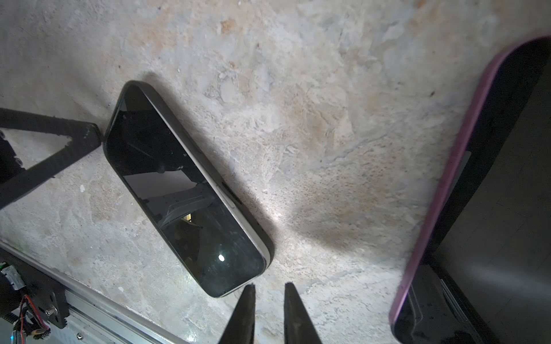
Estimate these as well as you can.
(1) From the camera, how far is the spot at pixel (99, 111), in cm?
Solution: 15.9 centimetres
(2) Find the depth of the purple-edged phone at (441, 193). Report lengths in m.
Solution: 0.091 metres
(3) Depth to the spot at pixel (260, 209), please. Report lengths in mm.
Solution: 132 millimetres
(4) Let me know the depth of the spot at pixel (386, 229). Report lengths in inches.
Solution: 4.2 inches
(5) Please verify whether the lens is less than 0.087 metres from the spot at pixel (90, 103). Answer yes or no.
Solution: no
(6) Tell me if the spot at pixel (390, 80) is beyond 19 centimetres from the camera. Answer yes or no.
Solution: no
